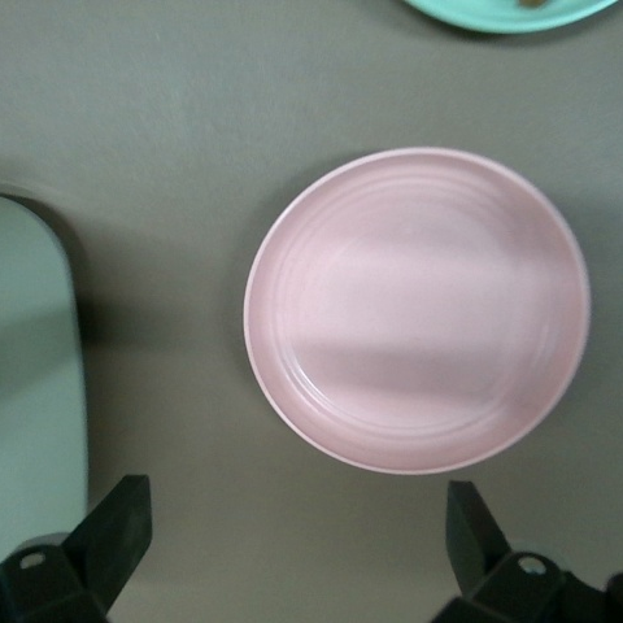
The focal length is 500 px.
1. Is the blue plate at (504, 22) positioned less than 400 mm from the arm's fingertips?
yes
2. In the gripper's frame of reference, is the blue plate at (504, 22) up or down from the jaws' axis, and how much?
up 20.4 cm
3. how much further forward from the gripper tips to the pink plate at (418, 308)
approximately 15.4 cm
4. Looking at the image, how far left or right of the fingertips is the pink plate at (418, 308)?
right 6.4 cm
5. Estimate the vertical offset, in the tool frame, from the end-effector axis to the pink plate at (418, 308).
up 5.4 cm
